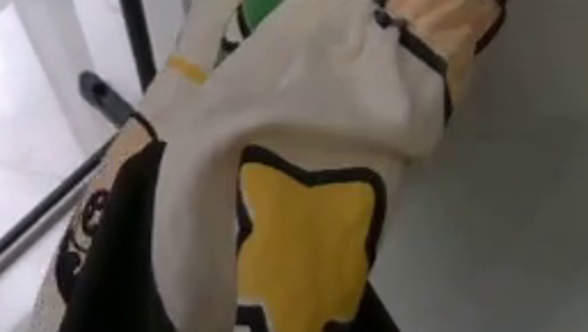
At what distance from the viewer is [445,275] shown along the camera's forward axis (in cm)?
106.6

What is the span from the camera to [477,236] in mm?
1091

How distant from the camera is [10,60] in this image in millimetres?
1146

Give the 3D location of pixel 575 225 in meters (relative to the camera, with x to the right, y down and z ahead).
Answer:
(0.370, 0.082, 1.108)

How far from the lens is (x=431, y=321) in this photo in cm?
104.2

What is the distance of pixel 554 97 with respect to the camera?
1.184m

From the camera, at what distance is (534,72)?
1199mm

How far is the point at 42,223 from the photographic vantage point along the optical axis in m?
1.043

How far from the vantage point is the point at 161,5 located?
120.2cm

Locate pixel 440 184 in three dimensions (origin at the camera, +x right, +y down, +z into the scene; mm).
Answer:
(197, 27, 1121)

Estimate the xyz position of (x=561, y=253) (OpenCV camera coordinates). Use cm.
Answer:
(34.8, 11.8, 109.2)

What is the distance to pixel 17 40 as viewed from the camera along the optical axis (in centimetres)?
116.2
